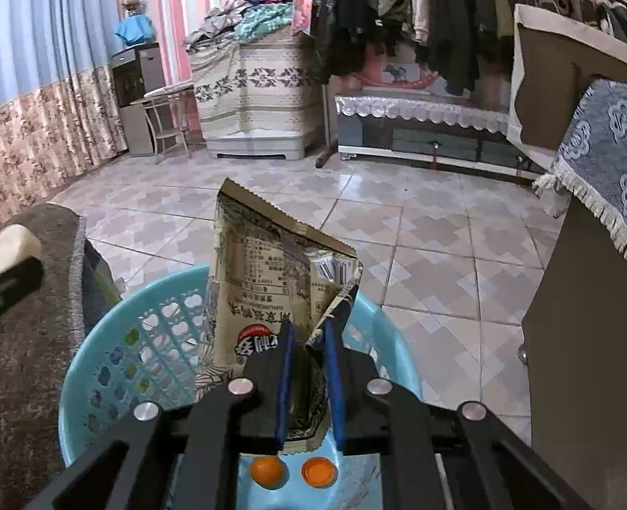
(1) Give the depth of the point at (136, 260) relative to the camera. Answer in centimetres.
Solution: around 114.4 cm
(2) Quick one: depth of the point at (115, 266)? Answer in centimetres.
Solution: around 110.9 cm
(3) So how far away from us is the point at (88, 382) in this picture? Answer in centimetres.
Solution: around 17.6 cm
